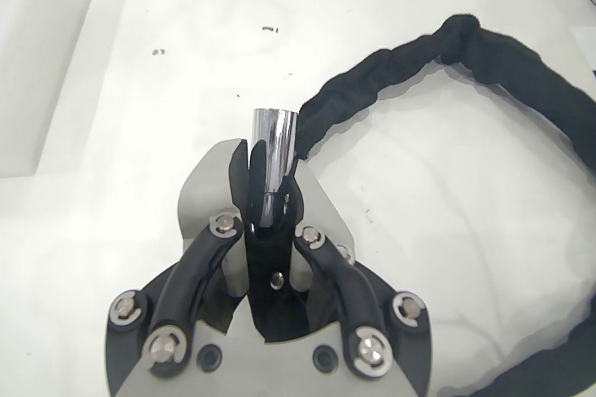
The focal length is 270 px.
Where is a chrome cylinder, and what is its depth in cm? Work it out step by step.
Position in the image: (275, 126)
Endpoints: (267, 227), (275, 109)
Span in pixels = √((275 - 267)² + (227 - 109)²) = 118 px
Physical span ≈ 5.2 cm
Distance from the camera = focal length × physical span / span in pixels = 270 × 5.2 / 118 = 11.9 cm
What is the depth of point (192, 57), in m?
0.186
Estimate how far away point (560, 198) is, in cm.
13.0
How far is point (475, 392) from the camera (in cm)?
10.5
